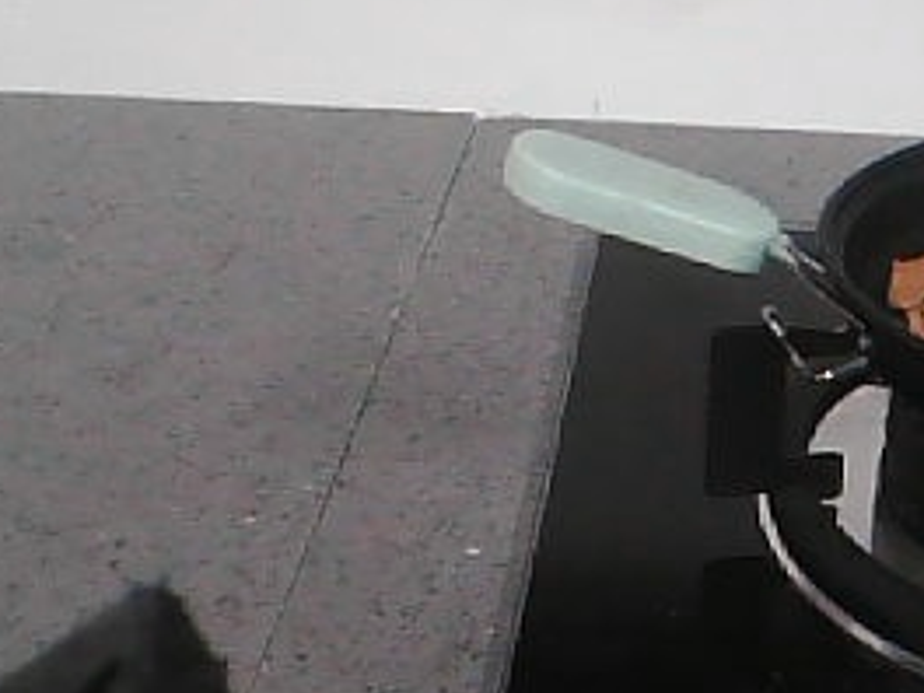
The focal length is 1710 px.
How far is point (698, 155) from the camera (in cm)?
69.3
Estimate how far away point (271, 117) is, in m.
0.707
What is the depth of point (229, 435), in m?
0.504
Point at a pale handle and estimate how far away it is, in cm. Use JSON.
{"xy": [589, 183], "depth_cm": 38.2}
